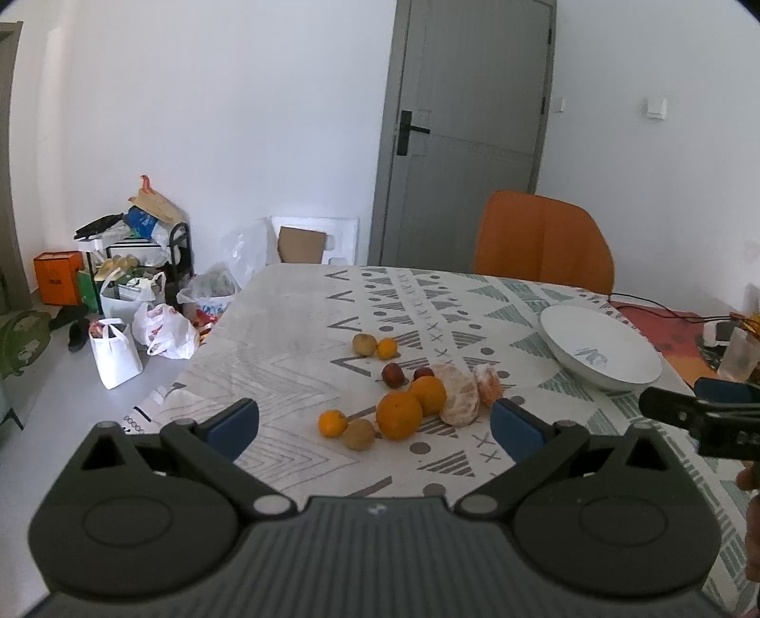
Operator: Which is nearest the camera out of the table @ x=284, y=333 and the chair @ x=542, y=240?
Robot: table
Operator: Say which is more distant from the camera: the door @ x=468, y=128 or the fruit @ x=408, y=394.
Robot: door
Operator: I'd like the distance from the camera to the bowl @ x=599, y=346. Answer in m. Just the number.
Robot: 0.475
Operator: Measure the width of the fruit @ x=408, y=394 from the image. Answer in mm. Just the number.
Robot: 41
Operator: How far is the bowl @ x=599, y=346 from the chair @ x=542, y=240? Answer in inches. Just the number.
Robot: 21.9
